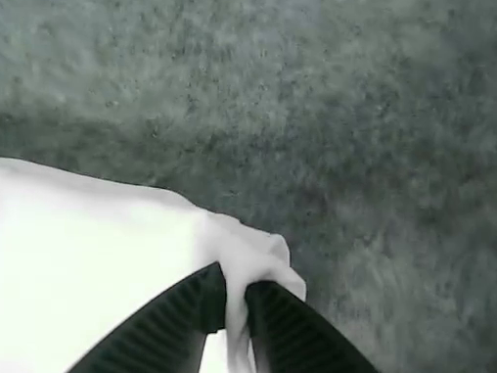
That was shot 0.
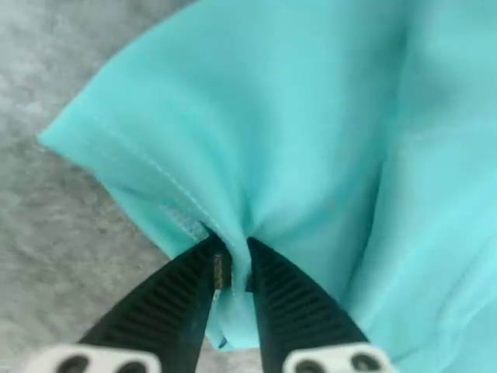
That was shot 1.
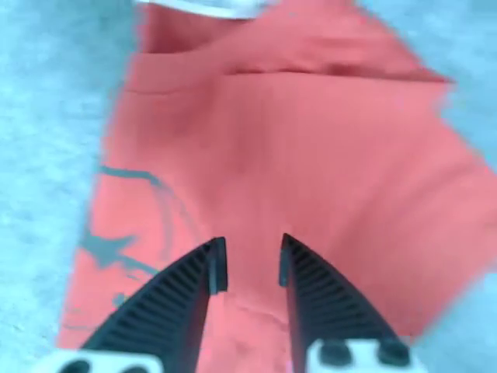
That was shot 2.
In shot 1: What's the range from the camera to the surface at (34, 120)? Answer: 3.9 inches
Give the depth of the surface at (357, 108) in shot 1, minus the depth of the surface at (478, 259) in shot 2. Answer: -3.0 inches
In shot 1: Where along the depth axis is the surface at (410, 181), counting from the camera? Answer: 4.2 inches
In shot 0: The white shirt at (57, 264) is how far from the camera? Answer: 6.4 inches
